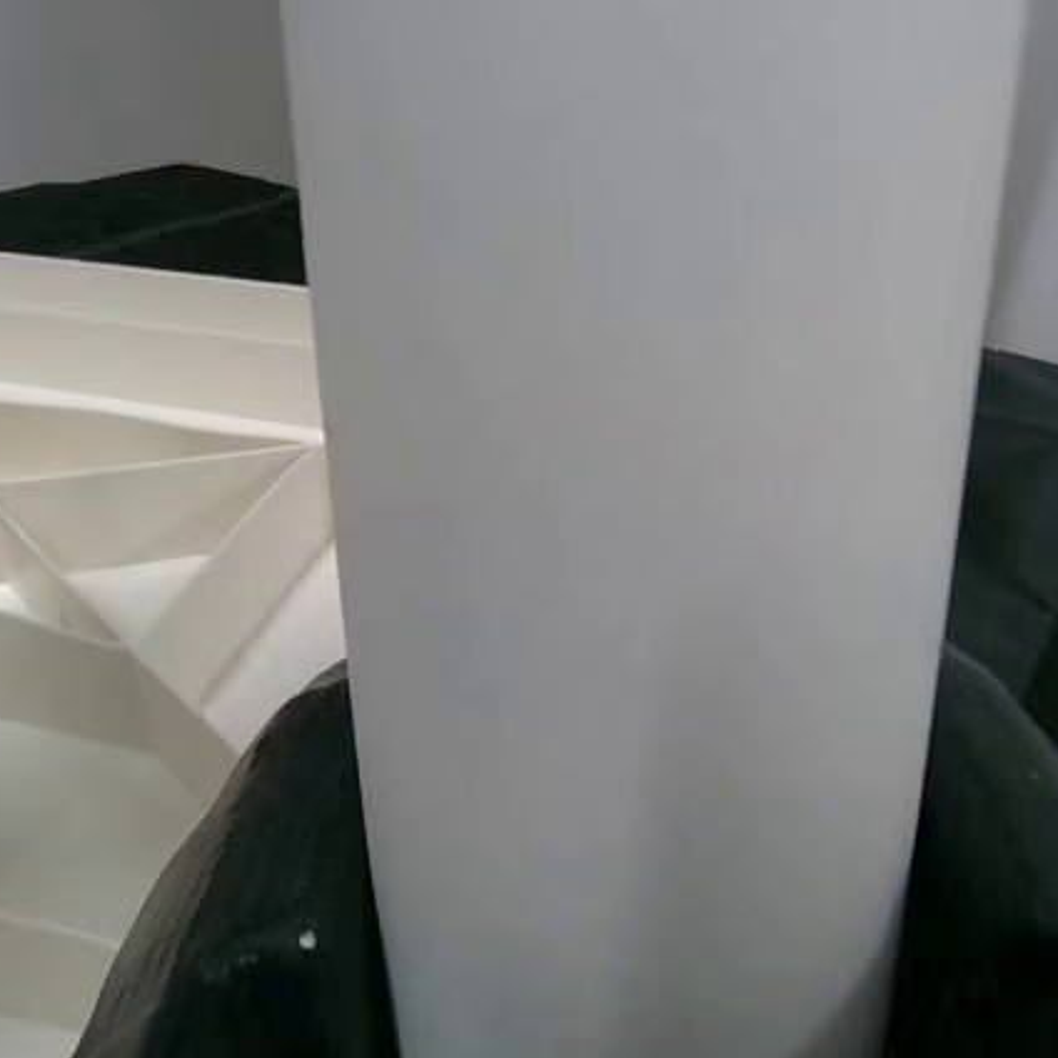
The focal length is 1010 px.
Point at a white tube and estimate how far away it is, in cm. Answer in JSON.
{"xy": [650, 260], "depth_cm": 5.1}
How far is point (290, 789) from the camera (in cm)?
6.6
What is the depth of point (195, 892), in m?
0.061
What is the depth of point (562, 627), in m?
0.055
